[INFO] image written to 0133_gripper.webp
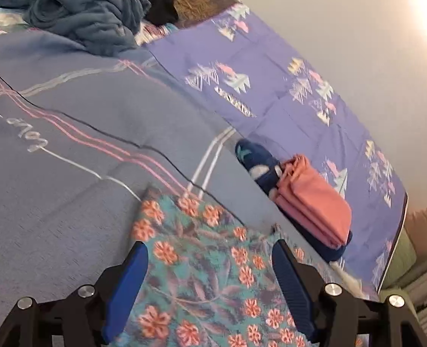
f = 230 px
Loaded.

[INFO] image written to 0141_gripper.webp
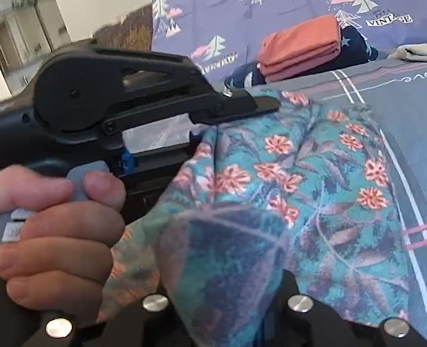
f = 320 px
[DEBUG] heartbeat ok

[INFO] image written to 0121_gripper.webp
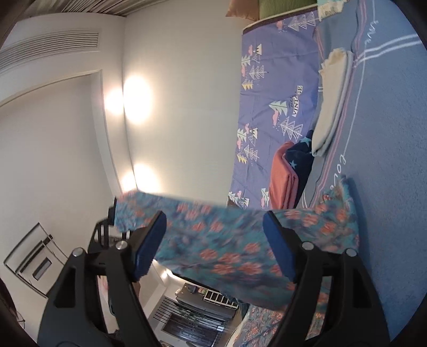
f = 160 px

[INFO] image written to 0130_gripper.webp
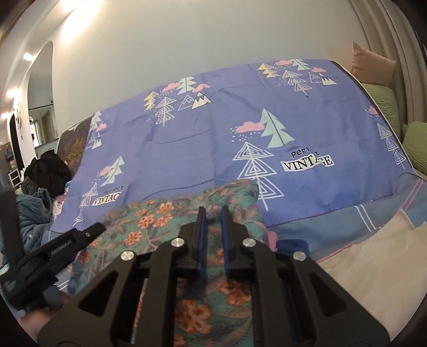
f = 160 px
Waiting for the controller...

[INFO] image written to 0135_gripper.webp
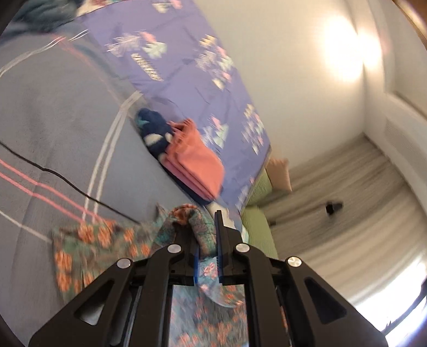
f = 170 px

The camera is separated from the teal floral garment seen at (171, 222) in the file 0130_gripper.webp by twelve centimetres.
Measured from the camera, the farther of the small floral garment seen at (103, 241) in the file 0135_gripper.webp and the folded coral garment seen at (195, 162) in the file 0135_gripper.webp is the folded coral garment.
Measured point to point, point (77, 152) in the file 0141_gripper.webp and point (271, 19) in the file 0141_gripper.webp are one hundred eleven centimetres apart.
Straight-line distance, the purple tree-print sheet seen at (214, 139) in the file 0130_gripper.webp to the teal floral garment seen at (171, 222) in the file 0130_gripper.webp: thirty-nine centimetres.
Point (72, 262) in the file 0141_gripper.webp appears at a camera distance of eleven centimetres.
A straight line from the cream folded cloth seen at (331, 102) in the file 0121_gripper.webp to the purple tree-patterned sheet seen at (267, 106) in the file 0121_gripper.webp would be seventy-two centimetres long.
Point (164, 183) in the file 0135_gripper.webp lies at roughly thirty-five centimetres from the camera.
